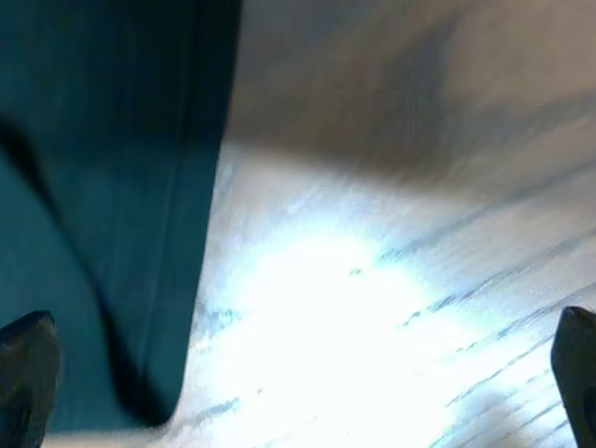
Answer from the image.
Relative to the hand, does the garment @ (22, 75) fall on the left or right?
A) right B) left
B) left
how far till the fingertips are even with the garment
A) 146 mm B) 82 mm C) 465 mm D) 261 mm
B) 82 mm
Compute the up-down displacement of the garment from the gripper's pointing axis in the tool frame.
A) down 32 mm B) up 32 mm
B) up 32 mm
